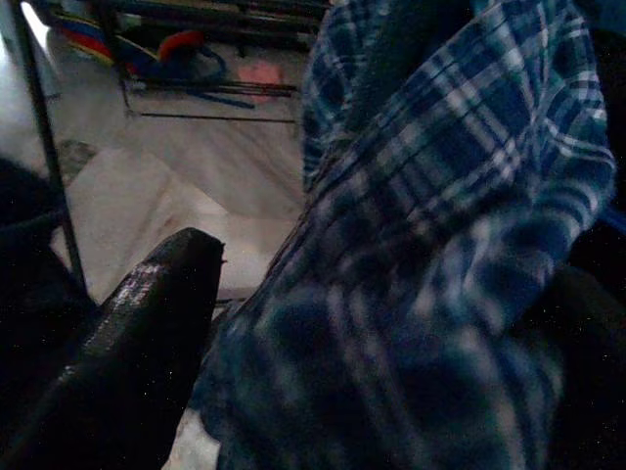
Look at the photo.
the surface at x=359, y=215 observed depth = 8.3 cm
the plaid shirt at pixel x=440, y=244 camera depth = 7.5 cm
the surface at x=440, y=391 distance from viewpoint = 6.2 cm
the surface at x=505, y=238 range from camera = 7.4 cm
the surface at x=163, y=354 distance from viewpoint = 6.6 cm
